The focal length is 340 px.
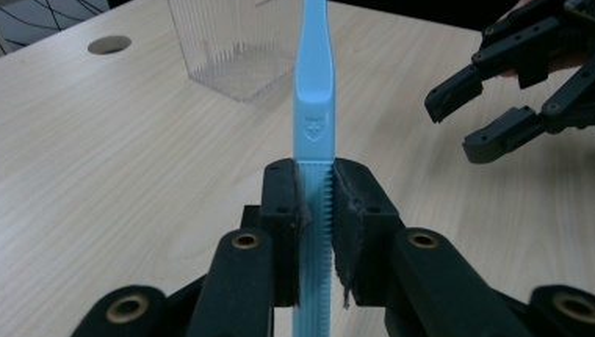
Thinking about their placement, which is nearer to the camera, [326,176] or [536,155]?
[326,176]

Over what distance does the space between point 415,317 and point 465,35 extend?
451 mm

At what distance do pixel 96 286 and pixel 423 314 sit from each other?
0.19 metres

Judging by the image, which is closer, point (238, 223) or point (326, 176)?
point (326, 176)

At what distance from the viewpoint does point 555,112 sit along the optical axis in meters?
0.18

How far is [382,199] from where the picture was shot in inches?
3.01

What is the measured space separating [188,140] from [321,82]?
0.21 m

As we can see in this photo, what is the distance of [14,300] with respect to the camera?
0.585ft

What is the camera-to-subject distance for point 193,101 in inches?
12.36

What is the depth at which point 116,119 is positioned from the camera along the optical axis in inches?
11.42

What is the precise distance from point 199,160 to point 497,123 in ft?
0.66

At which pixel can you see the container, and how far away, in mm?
[234, 38], 264 mm

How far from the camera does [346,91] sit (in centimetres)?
33.3

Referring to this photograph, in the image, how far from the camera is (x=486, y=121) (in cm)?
31.1

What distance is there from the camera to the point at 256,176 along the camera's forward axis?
9.86 inches

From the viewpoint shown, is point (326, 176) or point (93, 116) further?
point (93, 116)

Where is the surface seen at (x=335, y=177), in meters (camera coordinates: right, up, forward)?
(0.010, -0.002, 0.088)

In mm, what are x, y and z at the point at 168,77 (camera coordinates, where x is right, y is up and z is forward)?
(-133, 93, 340)
